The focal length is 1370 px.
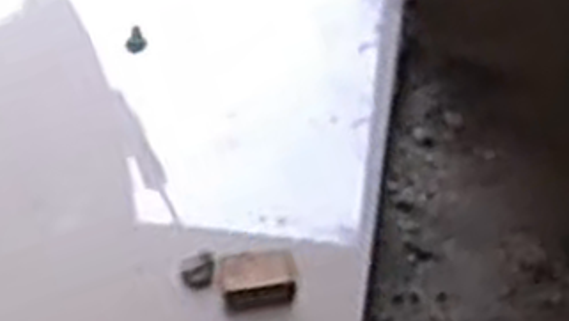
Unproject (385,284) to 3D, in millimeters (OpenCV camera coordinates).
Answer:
(52, 65, 717)

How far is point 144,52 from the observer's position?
75.0 cm

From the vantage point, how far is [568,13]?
744 mm

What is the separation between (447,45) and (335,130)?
0.09 meters

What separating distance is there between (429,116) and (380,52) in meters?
0.05

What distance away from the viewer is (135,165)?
28.17 inches

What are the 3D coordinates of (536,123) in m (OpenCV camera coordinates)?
(0.136, -0.020, 0.755)

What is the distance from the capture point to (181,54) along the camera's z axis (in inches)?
29.50

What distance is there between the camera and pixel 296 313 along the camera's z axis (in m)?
0.68

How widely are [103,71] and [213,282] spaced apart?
138 mm

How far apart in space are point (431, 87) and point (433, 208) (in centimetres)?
7.4

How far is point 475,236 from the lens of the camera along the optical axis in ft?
2.39

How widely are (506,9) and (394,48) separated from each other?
63mm

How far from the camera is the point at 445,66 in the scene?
77.0cm

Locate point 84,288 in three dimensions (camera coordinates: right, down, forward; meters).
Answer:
(-0.102, 0.065, 0.690)

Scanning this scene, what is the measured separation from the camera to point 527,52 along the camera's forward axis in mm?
754

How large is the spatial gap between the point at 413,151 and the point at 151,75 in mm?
148

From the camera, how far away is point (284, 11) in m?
0.76
